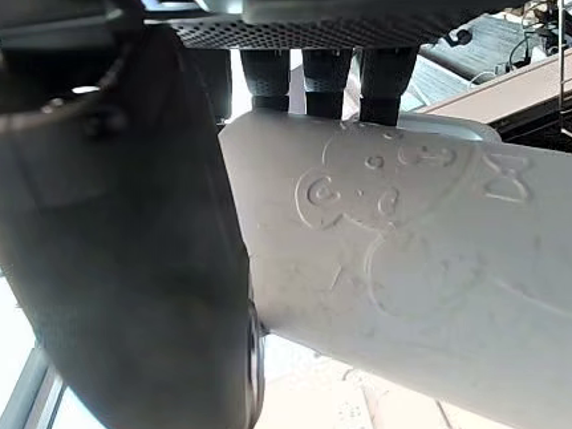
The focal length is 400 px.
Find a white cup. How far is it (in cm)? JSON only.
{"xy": [461, 275], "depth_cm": 7.6}
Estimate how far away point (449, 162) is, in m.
0.087
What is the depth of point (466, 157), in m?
0.087
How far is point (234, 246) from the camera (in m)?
0.062
